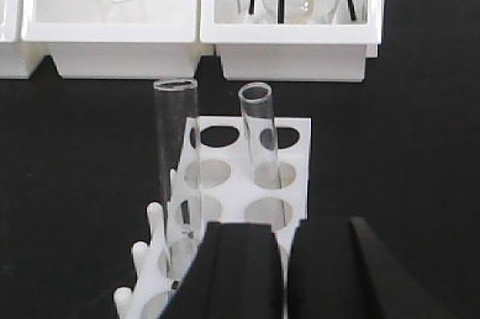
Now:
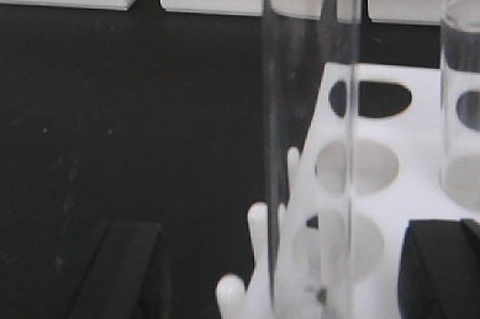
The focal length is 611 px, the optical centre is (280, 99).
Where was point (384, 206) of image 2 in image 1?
[222, 191]
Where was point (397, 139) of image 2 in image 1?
[230, 157]
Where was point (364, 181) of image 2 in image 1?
[211, 180]
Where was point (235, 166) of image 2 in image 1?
[130, 192]
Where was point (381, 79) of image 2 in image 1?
[222, 124]
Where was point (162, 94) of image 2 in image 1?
[68, 144]
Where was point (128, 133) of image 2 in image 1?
[45, 175]
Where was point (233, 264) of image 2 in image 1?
hidden
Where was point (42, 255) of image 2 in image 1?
out of view
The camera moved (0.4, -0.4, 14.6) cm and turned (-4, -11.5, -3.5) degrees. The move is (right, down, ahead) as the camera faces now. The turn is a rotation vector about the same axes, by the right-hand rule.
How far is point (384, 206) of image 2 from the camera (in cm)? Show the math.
Match in image 1: (222, 191)
Lens distortion: small
With the camera's turn undone = (222, 191) rotated by (4, 11.5, 3.5) degrees = (341, 148)
Disparity in y = 148 - 206 = -58 px
Pixels from centre = 148 - 99 = 49 px
Depth = (focal length × move down - pixels from centre × move ahead) / disparity = (611 × (-0.4) - 49 × 14.6) / (-58) = (-244.4 - 715.4) / (-58) = -959.8 / (-58) = 16.5 cm
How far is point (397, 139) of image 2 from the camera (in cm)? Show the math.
Match in image 1: (230, 157)
Lens distortion: small
With the camera's turn undone = (230, 157) rotated by (4, 11.5, 3.5) degrees = (351, 115)
Disparity in x = 351 - 397 = -46 px
Pixels from centre = 351 - 280 = 71 px
Depth = (focal length × move right - pixels from centre × move ahead) / disparity = (611 × 0.4 - 71 × 14.6) / (-46) = (244.4 - 1036.6) / (-46) = -792.2 / (-46) = 17.2 cm
